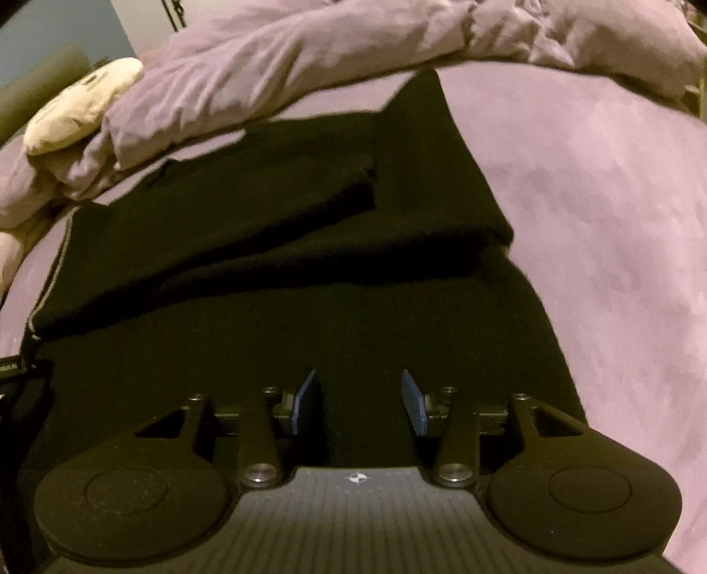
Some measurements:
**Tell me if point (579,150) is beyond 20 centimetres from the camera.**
yes

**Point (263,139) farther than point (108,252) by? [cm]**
~5.9 centimetres

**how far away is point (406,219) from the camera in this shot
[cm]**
~18.6 centimetres

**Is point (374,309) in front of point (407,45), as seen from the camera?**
yes

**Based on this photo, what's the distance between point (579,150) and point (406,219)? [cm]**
~20.8 centimetres

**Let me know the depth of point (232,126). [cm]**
~44.6 centimetres

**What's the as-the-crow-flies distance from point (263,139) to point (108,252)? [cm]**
~21.5 centimetres

